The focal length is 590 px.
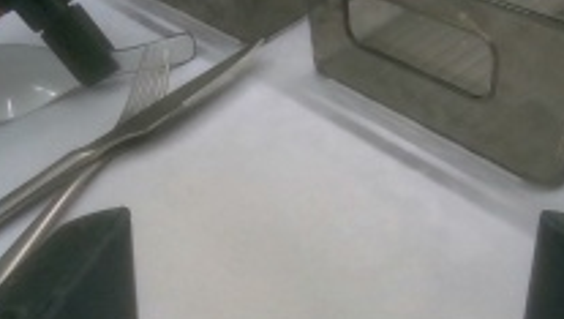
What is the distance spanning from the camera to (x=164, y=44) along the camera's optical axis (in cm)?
37.8

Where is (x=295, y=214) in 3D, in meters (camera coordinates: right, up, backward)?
(0.006, -0.024, -0.258)

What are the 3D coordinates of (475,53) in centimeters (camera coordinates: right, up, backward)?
(8.6, 4.7, -26.7)

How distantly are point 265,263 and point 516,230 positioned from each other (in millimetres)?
101

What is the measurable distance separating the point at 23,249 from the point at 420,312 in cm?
17.3

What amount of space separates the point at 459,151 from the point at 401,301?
0.09 m

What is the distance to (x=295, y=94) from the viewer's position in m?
0.33

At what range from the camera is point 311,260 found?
237mm

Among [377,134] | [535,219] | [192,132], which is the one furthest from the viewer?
[192,132]

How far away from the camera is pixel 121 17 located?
418mm

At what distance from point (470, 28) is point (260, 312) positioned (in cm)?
13.6

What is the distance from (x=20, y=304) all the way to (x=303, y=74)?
28.1 centimetres

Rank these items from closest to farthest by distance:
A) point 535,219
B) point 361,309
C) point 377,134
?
point 361,309
point 535,219
point 377,134

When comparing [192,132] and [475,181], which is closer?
[475,181]

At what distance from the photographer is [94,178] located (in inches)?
11.56

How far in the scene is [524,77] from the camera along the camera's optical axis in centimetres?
22.6

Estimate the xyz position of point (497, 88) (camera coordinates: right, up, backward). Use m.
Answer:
(0.085, 0.028, -0.238)

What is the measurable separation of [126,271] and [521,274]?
17.4cm

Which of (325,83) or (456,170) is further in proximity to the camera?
(325,83)

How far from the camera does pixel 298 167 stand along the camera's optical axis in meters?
0.28

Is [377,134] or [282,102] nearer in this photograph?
[377,134]

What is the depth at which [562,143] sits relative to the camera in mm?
233

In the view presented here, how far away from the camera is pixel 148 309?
9.01 inches
